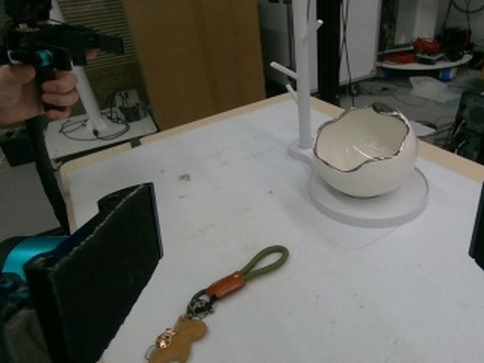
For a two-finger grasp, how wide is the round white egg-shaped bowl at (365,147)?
Around 12.5 centimeters across.

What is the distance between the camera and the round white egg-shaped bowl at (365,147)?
47.1 centimeters.

